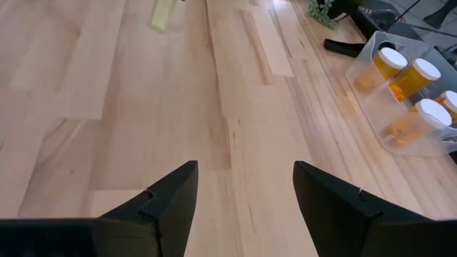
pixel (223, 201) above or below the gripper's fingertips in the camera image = below
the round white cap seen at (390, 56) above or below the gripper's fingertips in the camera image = above
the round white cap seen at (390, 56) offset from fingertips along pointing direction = 29cm
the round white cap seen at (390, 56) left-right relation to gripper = right
